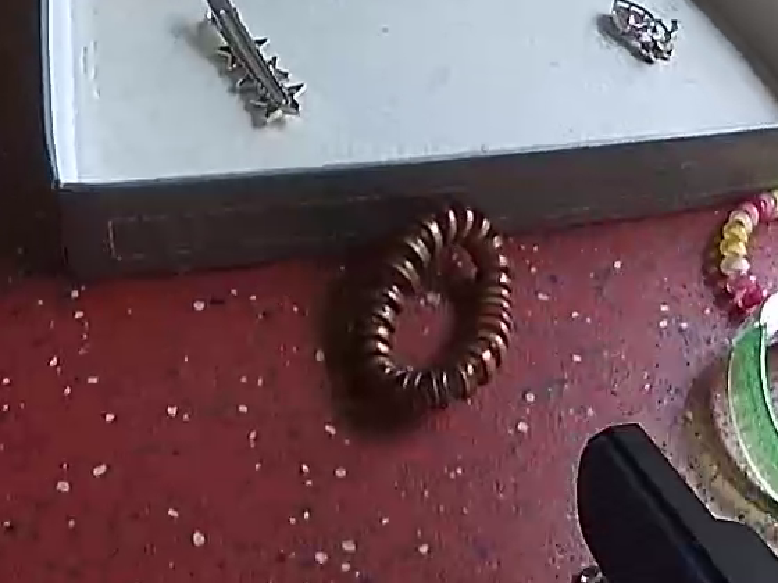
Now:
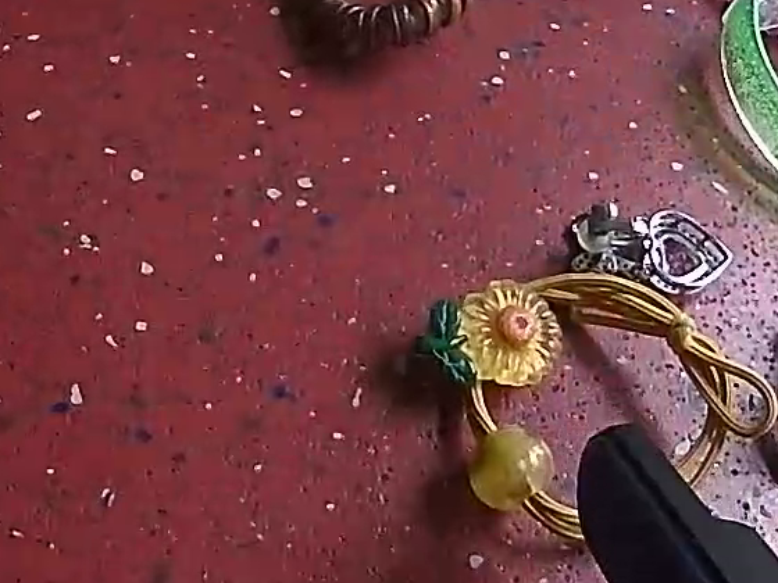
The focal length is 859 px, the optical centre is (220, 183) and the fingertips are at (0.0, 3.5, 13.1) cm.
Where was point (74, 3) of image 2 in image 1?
[129, 341]
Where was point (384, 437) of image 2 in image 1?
out of view
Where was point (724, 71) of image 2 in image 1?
[729, 400]
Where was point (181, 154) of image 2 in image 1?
[237, 518]
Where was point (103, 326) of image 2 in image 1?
out of view
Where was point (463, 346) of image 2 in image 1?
out of view
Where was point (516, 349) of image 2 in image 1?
out of view
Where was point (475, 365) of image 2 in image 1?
out of view
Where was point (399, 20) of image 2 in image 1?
[439, 386]
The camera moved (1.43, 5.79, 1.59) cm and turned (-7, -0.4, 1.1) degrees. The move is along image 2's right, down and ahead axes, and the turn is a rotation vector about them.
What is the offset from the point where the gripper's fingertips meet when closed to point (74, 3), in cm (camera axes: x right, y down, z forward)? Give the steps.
In image 1: (129, 341)
Lens distortion: small
Corrected for the turn = (129, 341) rotated by (7, 0.4, -1.1) degrees = (138, 236)
Disparity in y = 236 - 3 = 233 px
Pixels from centre = 236 - 183 = 53 px
Depth = (focal length * move down - pixels from centre * move ahead) / disparity = (859 * 5.79 - 53 * 1.59) / 233 = (4973.61 - 84.27) / 233 = 4889.34 / 233 = 21.0 cm
Right of the camera ~ -3.7 cm
Down from the camera ~ -4.5 cm
Offset = (right, down, depth) - fingertips = (-3.7, -4.5, 21.0) - (0.0, 3.5, 13.1) = (-3.7, -8.0, 7.9) cm
Between the fingers? no
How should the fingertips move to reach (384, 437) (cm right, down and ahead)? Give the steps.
In image 1: out of view, so can't triangulate
Estimated depth ~ 13.7 cm
Right of the camera ~ 2.7 cm
Down from the camera ~ 4.3 cm
Offset = (right, down, depth) - fingertips = (2.7, 4.3, 13.7) - (0.0, 3.5, 13.1) = (2.7, 0.8, 0.6) cm
Between the fingers? maybe
